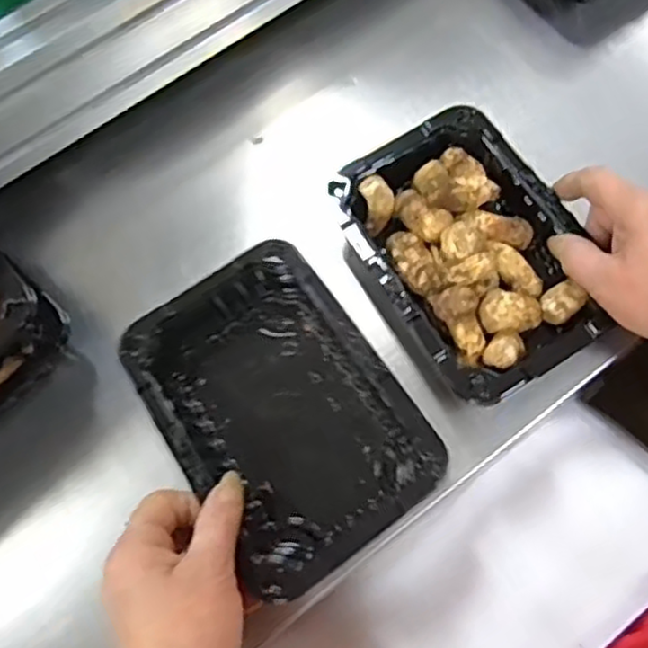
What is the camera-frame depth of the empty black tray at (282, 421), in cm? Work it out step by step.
Edge pixels: (199, 281), (364, 547)
Real size across the line of sight ≈ 19.1 cm
Apparent size = √((364 − 199)² + (547 − 281)²) = 313 px
Focal length ≈ 710 px
Distance from the camera = focal length × real size / apparent size = 710 × 19.1 / 313 = 43.3 cm
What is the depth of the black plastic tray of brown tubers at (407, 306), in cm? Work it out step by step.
Edge pixels: (395, 138), (547, 373)
Real size across the line of sight ≈ 18.1 cm
Apparent size = √((547 − 395)² + (373 − 138)²) = 280 px
Distance from the camera = focal length × real size / apparent size = 710 × 18.1 / 280 = 45.9 cm
